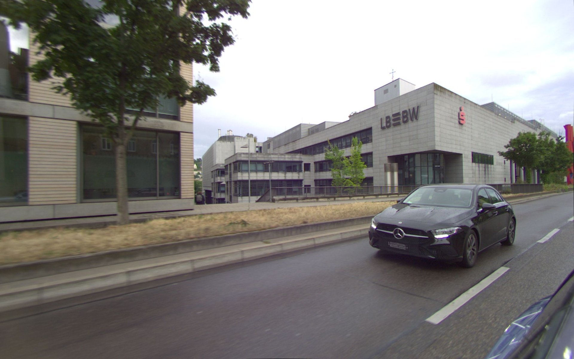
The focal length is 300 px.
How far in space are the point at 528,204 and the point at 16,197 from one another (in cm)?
2571

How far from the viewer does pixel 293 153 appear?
2381 inches

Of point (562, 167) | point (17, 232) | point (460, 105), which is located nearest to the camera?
point (17, 232)

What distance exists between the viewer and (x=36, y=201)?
10928mm

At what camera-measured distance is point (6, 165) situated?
10775 millimetres

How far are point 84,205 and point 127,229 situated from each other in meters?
6.53

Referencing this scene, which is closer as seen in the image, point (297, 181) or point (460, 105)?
point (460, 105)

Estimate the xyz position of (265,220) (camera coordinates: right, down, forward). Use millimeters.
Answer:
(-424, 1047, 7222)

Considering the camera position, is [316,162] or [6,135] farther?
[316,162]

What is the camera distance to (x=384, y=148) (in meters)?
42.2

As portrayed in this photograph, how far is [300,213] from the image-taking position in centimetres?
1000

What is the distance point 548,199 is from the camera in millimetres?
22072

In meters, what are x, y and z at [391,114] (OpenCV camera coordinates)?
(14.89, -8.15, 40.79)

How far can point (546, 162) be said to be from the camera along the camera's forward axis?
49.5m

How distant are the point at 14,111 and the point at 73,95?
4954mm

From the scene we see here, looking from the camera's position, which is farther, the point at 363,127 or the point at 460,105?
the point at 363,127

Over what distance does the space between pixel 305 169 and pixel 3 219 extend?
59.1 meters

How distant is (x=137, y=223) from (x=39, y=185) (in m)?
5.39

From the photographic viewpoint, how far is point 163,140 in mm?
17561

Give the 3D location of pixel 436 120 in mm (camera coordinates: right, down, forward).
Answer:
(17547, -6095, 33903)

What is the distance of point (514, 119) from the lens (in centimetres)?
5646

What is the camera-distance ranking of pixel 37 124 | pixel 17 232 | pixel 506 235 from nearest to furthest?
pixel 506 235, pixel 17 232, pixel 37 124

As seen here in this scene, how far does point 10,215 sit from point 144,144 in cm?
757
